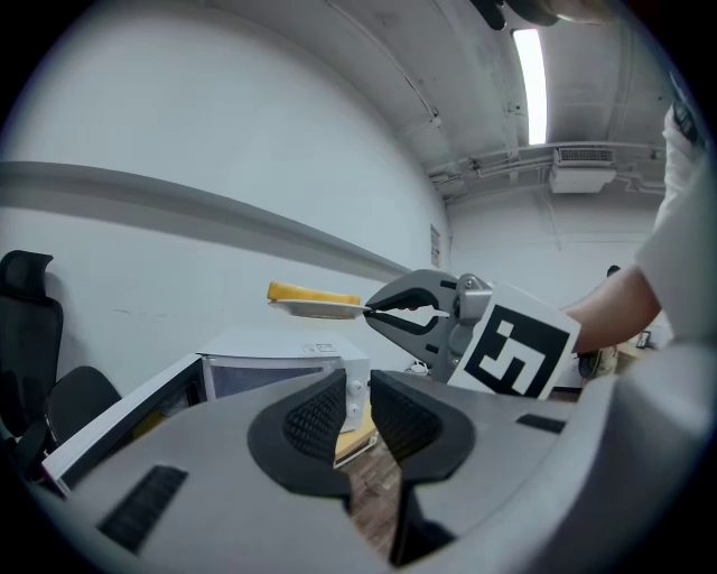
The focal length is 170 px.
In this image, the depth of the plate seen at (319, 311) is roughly 7.7 inches.
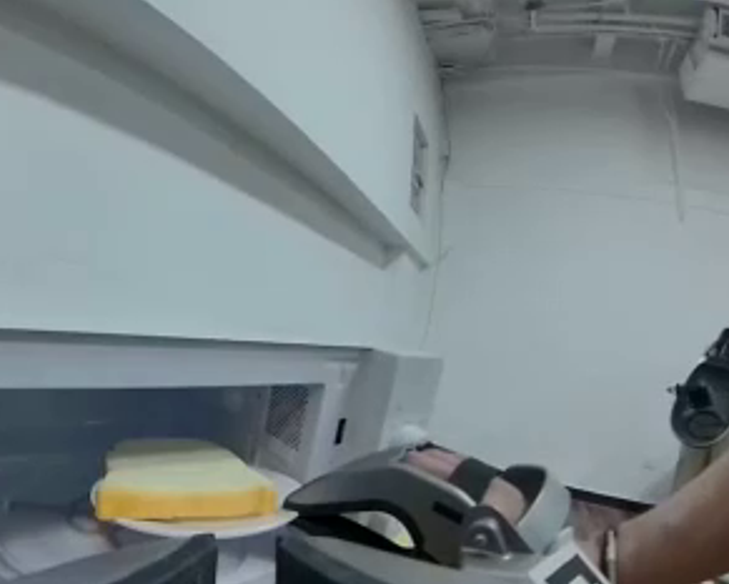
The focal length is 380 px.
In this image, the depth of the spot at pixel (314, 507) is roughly 8.1 inches.
